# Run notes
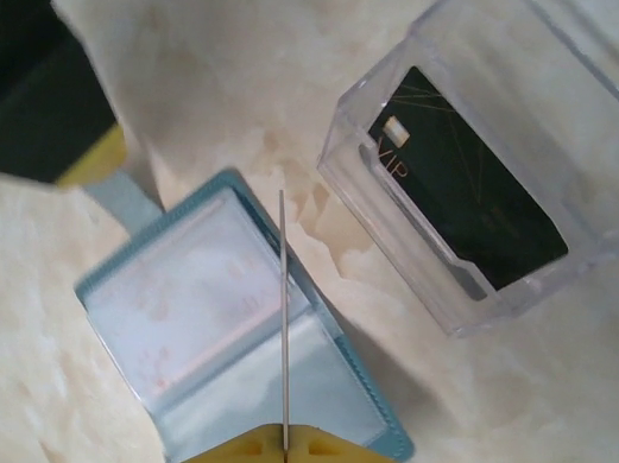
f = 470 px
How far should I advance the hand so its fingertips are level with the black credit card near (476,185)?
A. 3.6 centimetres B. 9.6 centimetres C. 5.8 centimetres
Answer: B. 9.6 centimetres
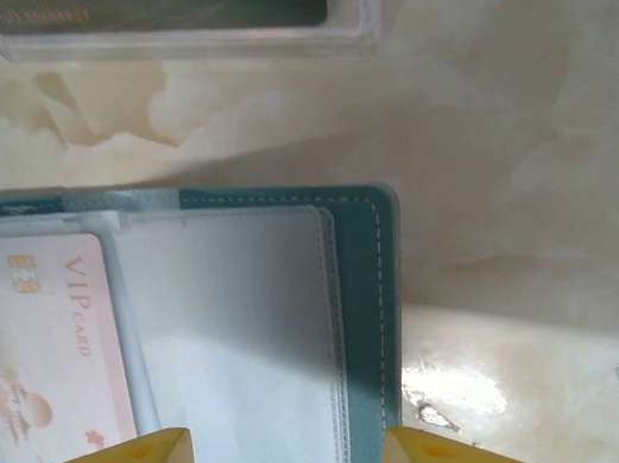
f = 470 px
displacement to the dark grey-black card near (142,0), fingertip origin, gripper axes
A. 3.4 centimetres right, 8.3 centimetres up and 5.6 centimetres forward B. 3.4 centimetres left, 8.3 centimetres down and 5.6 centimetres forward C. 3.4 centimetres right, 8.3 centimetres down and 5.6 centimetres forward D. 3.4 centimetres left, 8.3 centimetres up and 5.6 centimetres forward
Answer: D. 3.4 centimetres left, 8.3 centimetres up and 5.6 centimetres forward
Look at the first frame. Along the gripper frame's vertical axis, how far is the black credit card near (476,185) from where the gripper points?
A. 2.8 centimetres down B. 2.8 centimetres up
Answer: B. 2.8 centimetres up
